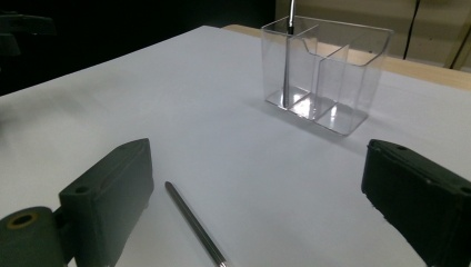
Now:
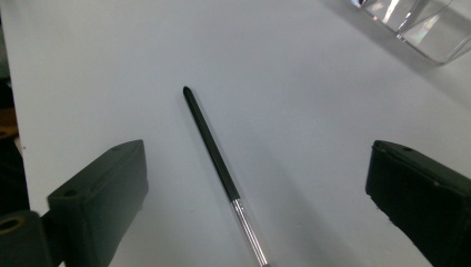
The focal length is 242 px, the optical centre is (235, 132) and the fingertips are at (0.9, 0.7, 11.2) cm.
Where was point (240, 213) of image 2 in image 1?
out of view
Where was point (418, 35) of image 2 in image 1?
[327, 120]
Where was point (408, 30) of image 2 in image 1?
[319, 118]
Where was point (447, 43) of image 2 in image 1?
[344, 122]
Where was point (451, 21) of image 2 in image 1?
[341, 109]
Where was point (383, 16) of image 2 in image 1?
[303, 112]
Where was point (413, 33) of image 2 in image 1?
[324, 120]
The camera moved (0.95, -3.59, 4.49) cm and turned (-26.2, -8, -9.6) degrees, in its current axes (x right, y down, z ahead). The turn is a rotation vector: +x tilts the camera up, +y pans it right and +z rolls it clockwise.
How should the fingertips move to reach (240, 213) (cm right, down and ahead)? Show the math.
Same point in image 1: out of view, so can't triangulate
Depth ≈ 15.6 cm
Right of the camera = (x − centre x) × depth ÷ focal length = (240 − 235) × 15.6 ÷ 242 = 0.3 cm
Down from the camera = (y − centre y) × depth ÷ focal length = (213 − 132) × 15.6 ÷ 242 = 5.2 cm
Offset = (right, down, depth) − fingertips = (0.3, 5.2, 15.6) − (0.9, 0.7, 11.2) = (-0.6, 4.5, 4.4) cm
Is that point where the fingertips would close? no
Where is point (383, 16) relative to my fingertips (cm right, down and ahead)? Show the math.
Same point in image 1: (303, 112)
Lens distortion: small, but the point shifts too little to triangulate reliably
Depth ≈ 20.4 cm
Right of the camera ≈ 12.7 cm
Down from the camera ≈ -9.9 cm
Offset = (right, down, depth) − fingertips = (12.7, -9.9, 20.4) − (0.9, 0.7, 11.2) = (11.8, -10.6, 9.2) cm
Is that point where the fingertips would close? no
